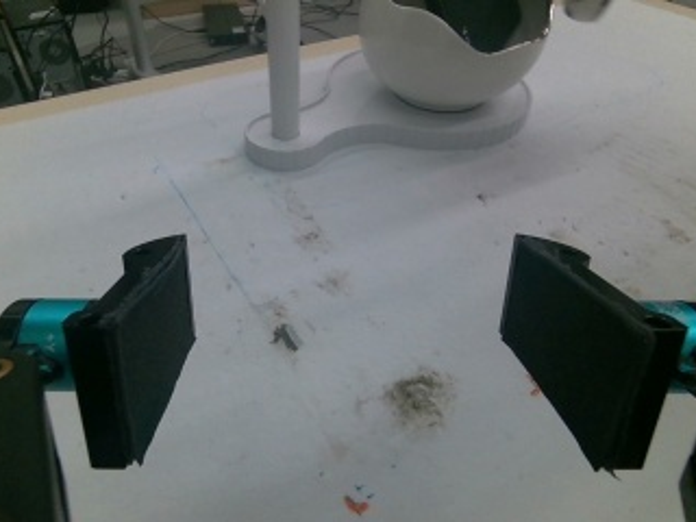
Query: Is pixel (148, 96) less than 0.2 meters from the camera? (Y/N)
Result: N
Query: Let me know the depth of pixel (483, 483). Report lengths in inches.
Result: 7.3 inches
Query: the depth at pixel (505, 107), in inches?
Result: 15.1 inches
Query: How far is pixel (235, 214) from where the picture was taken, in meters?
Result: 0.288 meters
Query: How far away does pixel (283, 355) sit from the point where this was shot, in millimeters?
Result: 220 millimeters
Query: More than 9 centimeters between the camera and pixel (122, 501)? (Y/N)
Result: Y
